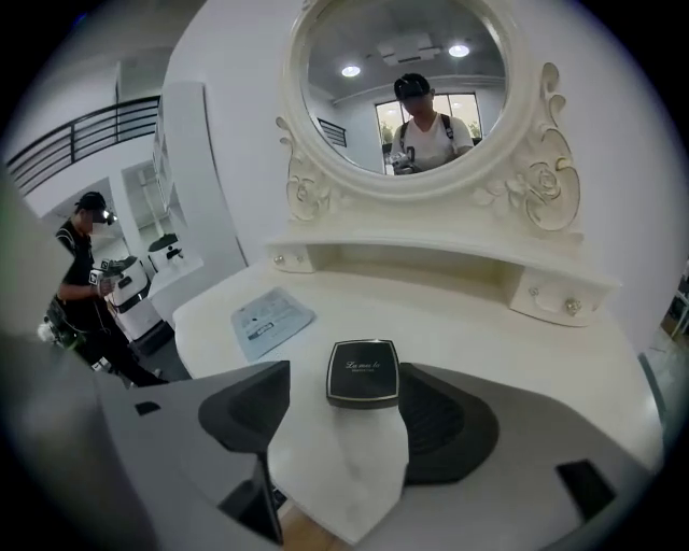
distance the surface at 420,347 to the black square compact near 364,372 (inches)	3.1
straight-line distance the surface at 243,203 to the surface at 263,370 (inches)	34.6
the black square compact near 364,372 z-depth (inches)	5.6
